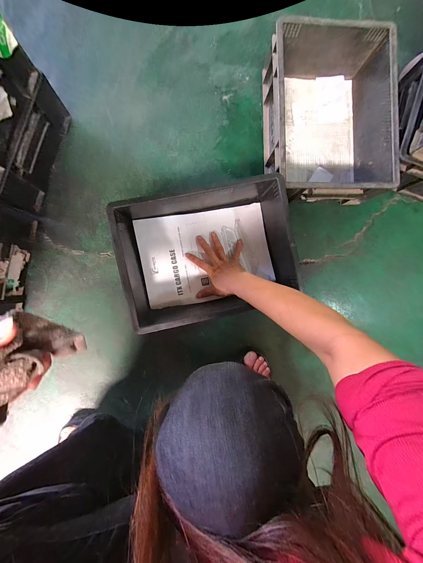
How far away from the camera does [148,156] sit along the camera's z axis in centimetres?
54.0

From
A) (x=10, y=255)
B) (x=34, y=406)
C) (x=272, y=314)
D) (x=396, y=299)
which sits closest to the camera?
(x=272, y=314)

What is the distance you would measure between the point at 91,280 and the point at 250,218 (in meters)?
0.400

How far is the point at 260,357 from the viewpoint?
527mm

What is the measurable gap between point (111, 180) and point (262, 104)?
407mm

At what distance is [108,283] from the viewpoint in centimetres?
52.9

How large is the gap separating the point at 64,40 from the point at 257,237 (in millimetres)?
646

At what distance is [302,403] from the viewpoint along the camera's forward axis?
52.2cm

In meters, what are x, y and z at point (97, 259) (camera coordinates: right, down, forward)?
(-0.264, -0.050, 0.526)

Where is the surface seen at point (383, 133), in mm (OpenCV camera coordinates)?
(360, -310, 477)

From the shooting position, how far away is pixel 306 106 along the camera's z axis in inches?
21.88

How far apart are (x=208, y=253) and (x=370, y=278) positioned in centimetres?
41.6

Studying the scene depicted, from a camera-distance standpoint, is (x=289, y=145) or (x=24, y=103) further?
(x=289, y=145)

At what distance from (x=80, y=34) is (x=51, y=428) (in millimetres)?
917

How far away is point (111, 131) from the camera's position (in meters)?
0.535

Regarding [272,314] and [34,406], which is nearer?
[272,314]

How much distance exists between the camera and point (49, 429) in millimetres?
516

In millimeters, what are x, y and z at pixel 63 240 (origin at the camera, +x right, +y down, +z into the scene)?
(-339, -94, 521)

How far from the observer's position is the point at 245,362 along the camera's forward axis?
52.2 centimetres

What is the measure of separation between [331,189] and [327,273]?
21.1 centimetres

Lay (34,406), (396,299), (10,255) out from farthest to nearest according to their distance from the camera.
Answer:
(396,299)
(34,406)
(10,255)

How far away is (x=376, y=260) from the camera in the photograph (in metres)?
0.577
